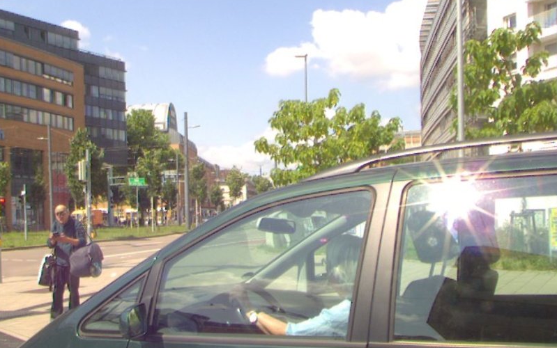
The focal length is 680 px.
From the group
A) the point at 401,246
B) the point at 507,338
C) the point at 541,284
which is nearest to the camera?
the point at 541,284

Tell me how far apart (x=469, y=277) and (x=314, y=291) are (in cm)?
120

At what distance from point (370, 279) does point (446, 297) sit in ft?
1.02

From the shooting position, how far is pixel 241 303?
2763 millimetres

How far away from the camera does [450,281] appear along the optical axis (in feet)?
9.49

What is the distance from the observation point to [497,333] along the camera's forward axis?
11.6 ft

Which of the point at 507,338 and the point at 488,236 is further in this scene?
the point at 507,338

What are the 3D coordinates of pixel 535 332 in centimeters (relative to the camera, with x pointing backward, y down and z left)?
(-356, 78, -130)

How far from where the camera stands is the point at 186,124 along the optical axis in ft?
190

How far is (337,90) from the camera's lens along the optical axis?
27.0 metres

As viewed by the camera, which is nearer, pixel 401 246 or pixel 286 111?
pixel 401 246

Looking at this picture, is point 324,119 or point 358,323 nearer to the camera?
point 358,323

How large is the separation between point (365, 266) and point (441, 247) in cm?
31

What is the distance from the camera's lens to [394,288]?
228cm

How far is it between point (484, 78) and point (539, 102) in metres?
1.47

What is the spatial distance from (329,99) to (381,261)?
82.1 feet

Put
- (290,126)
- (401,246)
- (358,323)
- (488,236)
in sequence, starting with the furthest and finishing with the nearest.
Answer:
(290,126)
(358,323)
(488,236)
(401,246)

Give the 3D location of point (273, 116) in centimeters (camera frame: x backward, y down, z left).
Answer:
(-2659, -210, 24)

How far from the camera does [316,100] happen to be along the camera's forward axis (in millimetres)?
28311

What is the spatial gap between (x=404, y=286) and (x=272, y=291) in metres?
1.91

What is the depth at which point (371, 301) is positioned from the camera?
7.50ft

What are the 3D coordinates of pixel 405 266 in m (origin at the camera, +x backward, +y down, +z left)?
(-2.30, 0.30, -0.42)

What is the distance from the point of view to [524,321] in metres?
3.56
